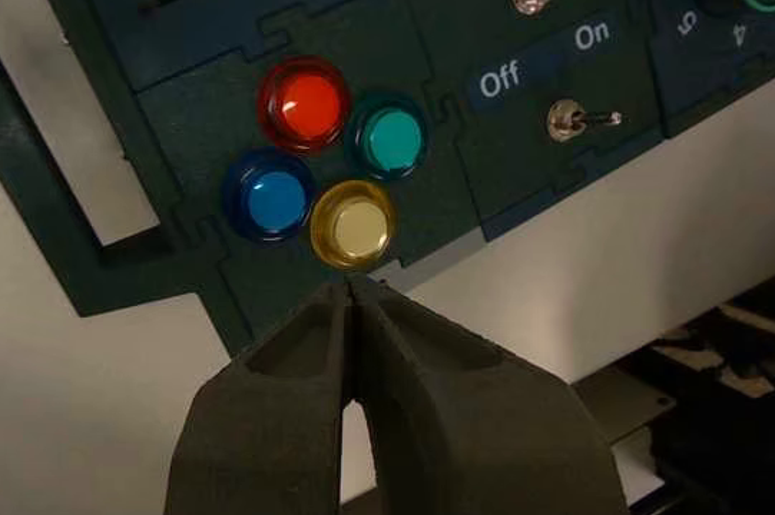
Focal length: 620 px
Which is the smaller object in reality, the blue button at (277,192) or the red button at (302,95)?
blue button
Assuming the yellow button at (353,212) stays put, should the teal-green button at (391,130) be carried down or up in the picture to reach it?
down
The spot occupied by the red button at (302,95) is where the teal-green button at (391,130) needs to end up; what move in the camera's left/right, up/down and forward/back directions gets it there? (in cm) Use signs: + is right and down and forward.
-3.0, -1.0, -1.3
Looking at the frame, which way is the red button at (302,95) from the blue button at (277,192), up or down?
up
